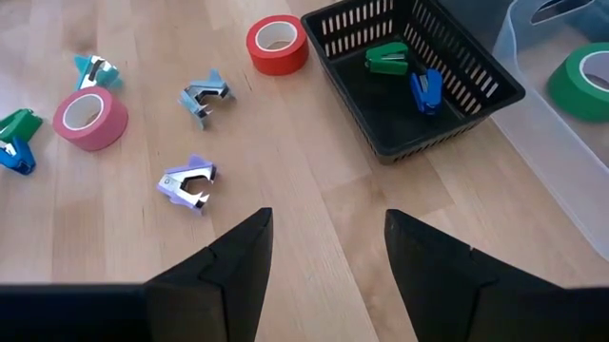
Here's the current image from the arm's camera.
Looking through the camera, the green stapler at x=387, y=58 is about 11.4in away.
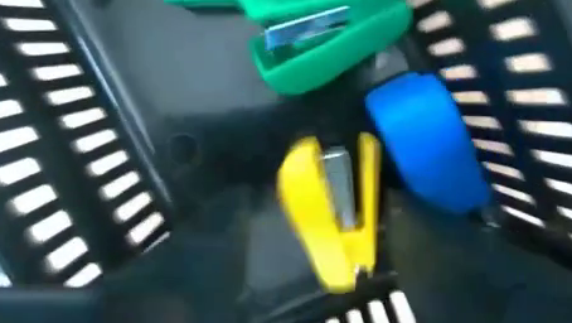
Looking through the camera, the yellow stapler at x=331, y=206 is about 4.4in away.
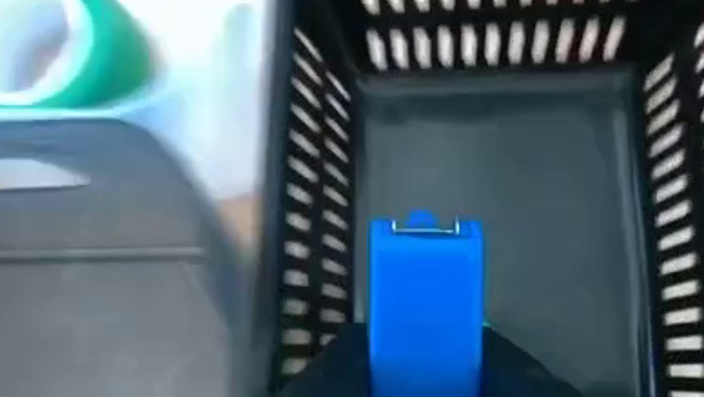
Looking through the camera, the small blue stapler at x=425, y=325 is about 3.5in away.
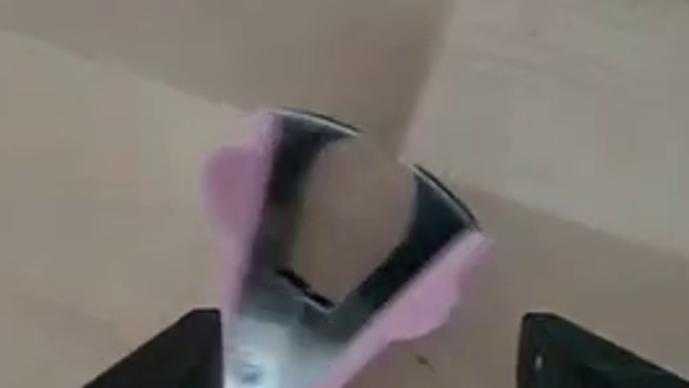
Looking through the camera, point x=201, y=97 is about 6.4in away.
